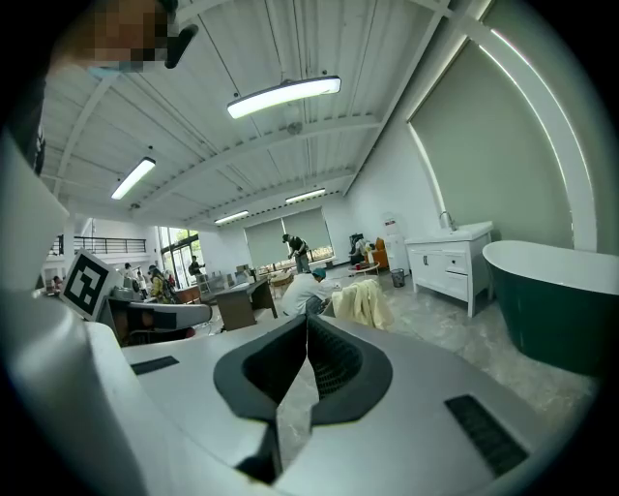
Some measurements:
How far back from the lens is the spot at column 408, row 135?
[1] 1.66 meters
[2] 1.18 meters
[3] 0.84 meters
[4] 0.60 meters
1
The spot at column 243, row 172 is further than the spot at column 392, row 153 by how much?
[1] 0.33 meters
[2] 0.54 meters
2
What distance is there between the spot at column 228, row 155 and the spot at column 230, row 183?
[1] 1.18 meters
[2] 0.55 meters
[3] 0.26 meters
1
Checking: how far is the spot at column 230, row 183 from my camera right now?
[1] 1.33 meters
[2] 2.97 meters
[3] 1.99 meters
2
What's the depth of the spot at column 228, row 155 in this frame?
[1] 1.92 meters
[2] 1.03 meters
1
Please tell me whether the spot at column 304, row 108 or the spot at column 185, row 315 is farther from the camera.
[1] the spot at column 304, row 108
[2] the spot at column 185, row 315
1
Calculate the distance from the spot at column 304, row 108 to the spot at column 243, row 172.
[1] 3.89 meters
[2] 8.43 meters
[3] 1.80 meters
3
